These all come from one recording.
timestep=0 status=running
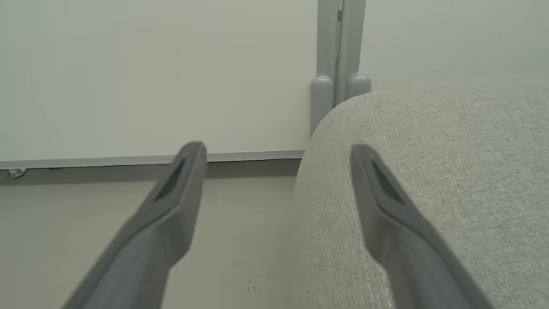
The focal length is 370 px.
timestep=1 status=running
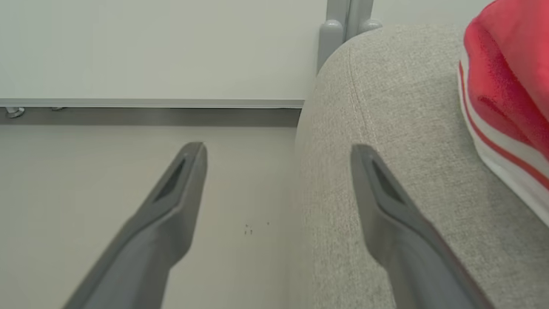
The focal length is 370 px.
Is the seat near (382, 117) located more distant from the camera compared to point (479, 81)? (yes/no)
yes
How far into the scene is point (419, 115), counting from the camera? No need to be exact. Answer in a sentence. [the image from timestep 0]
The distance between the lens and point (419, 115) is 0.29 meters.
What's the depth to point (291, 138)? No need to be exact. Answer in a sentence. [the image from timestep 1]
The distance from the camera to point (291, 138) is 0.73 meters.
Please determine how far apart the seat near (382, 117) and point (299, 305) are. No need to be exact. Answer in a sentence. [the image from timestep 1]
Between the seat near (382, 117) and point (299, 305), the distance is 0.12 meters.
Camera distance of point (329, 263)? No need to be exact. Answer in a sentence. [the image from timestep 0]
In camera coordinates, point (329, 263) has a depth of 0.24 meters.
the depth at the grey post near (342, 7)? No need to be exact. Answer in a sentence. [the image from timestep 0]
The grey post near (342, 7) is at a depth of 0.57 meters.
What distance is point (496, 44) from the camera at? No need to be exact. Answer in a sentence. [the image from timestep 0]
The distance from the camera to point (496, 44) is 0.60 meters.
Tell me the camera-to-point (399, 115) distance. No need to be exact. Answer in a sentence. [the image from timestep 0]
From the lens, point (399, 115) is about 0.30 meters away.
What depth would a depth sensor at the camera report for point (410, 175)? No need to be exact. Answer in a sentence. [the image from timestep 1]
Point (410, 175) sits 0.19 meters from the camera.
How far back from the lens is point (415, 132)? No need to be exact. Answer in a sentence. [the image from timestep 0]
Point (415, 132) lies at roughly 0.28 meters from the camera.
